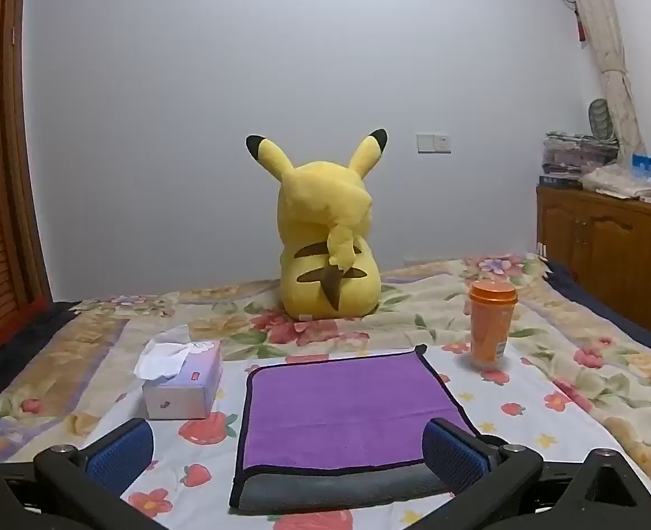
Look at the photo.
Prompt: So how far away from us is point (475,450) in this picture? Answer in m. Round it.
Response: It's 0.10 meters away.

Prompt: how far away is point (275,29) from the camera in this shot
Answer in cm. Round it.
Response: It's about 175 centimeters away.

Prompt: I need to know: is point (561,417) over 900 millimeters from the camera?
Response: No

